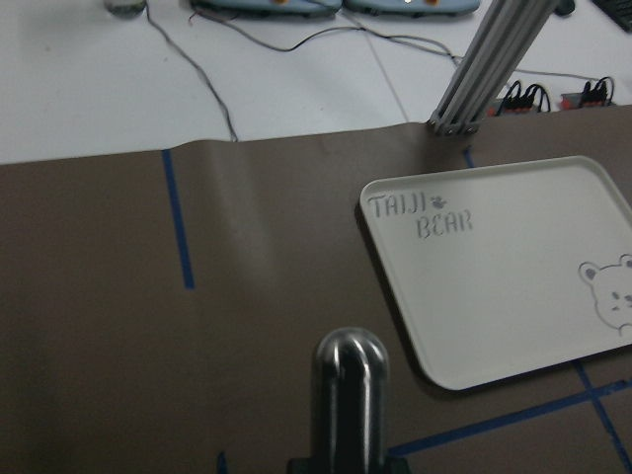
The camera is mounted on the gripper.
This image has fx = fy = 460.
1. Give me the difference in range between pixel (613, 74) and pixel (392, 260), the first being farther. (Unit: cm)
33.1 centimeters
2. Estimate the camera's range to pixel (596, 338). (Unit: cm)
48.8 centimeters
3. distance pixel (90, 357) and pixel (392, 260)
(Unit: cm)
30.3 centimeters
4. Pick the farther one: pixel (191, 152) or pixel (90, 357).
pixel (191, 152)
